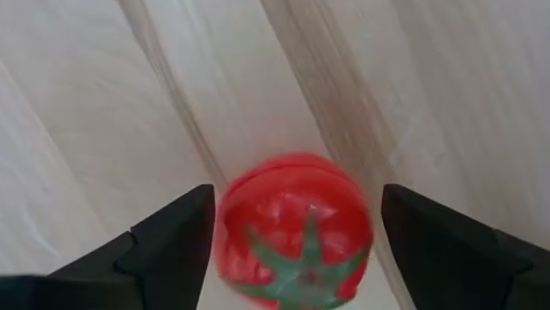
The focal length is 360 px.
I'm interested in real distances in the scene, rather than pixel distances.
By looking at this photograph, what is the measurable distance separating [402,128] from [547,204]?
0.264 ft

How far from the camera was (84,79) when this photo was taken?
132mm

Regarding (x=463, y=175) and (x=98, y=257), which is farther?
(x=463, y=175)

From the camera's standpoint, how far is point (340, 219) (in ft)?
0.37

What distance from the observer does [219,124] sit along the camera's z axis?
141mm

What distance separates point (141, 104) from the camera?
5.36 inches

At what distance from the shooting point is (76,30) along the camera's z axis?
12.8 centimetres

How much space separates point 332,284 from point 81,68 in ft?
0.39

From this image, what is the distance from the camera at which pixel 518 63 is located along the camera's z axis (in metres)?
0.15

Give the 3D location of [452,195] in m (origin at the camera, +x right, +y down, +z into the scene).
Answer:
(0.078, 0.018, 0.159)

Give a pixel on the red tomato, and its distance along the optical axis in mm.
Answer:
[292,231], 113 mm

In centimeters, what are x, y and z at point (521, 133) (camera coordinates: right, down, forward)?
(10.7, -0.9, 15.6)

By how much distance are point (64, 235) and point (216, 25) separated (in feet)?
0.34

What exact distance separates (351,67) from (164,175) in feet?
0.28

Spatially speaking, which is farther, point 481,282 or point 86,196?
point 86,196

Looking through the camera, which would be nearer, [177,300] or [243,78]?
[177,300]

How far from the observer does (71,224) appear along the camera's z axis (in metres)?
0.14

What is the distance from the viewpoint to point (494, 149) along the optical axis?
15.7cm
